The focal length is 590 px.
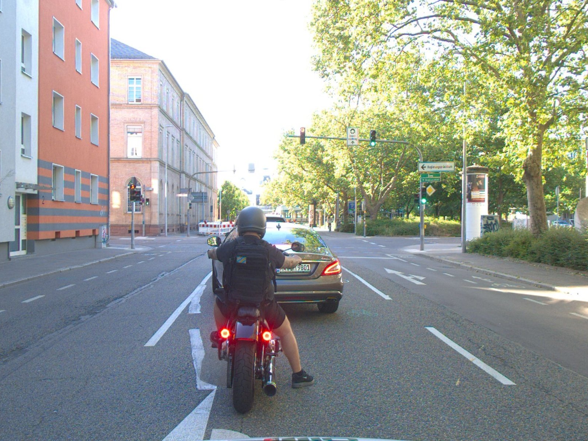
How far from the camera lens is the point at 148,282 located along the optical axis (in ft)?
47.9

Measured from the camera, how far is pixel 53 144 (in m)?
22.9

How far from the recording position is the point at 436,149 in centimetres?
5000

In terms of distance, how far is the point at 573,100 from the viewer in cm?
2383

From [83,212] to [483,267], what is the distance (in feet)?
57.1

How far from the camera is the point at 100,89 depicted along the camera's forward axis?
29295mm

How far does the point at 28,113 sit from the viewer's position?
67.9 feet

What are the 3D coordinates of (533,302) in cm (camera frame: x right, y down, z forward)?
(464, 152, 1164)

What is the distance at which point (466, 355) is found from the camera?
22.5 ft

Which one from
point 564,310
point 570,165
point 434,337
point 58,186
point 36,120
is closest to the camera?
point 434,337

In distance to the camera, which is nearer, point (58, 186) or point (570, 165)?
point (58, 186)

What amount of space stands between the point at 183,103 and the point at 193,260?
40.6 meters

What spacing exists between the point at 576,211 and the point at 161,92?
37896 mm

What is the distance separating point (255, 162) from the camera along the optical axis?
170 feet

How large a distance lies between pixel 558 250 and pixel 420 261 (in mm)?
6187

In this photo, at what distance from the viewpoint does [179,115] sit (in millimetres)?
59386

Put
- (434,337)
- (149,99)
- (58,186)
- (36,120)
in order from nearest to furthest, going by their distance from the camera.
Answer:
(434,337) → (36,120) → (58,186) → (149,99)

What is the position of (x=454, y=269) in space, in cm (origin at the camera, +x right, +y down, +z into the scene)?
(523, 153, 1953)

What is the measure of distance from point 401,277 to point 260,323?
11.9 metres

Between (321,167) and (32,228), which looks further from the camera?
(321,167)

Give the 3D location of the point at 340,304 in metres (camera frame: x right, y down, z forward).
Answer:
(0.74, 1.29, 9.58)

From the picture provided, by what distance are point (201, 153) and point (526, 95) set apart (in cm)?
5850

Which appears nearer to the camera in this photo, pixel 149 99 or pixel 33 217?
pixel 33 217
